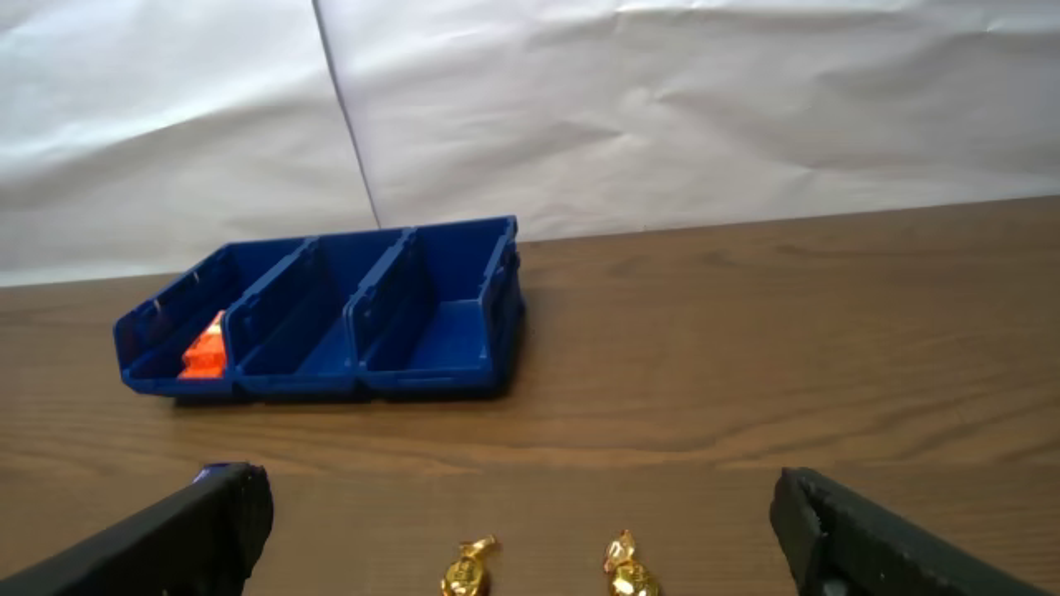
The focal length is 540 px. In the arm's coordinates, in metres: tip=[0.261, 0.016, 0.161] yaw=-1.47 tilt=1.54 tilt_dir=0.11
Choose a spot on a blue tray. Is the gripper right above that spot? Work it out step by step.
Blue tray: pixel (356, 384)
Spot straight below the gripper: below the picture
Offset right in the picture ~ -0.152 m
Offset up in the picture ~ 0.235 m
Picture right, in the arm's axes = (cos(yaw), sin(yaw)) = (cos(-1.47), sin(-1.47)) = (0.101, -0.995)
Picture up, in the arm's axes = (-sin(yaw), cos(yaw)) = (0.995, 0.101)
Move = offset right * picture right + offset up * picture up = -0.152 * (0.101, -0.995) + 0.235 * (0.995, 0.101) = (0.218, 0.175) m
Target = tip + move = (0.261, 0.016) + (0.218, 0.175) = (0.479, 0.191) m
Distance to move = sqrt(0.218**2 + 0.175**2) = 0.280 m
Lined up (within 0.02 m)? 0.280 >= 0.02, so no
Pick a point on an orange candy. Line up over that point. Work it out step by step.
Orange candy: pixel (204, 353)
Spot straight below the gripper: below the picture
Offset right in the picture ~ -0.283 m
Offset up in the picture ~ 0.272 m
Picture right, in the arm's axes = (cos(yaw), sin(yaw)) = (cos(-1.47), sin(-1.47)) = (0.101, -0.995)
Picture up, in the arm's axes = (-sin(yaw), cos(yaw)) = (0.995, 0.101)
Move = offset right * picture right + offset up * picture up = -0.283 * (0.101, -0.995) + 0.272 * (0.995, 0.101) = (0.242, 0.309) m
Target = tip + move = (0.261, 0.016) + (0.242, 0.309) = (0.503, 0.325) m
Distance to move = sqrt(0.242**2 + 0.309**2) = 0.392 m
Lined up already (within 0.02 m)? 0.392 >= 0.02, so no
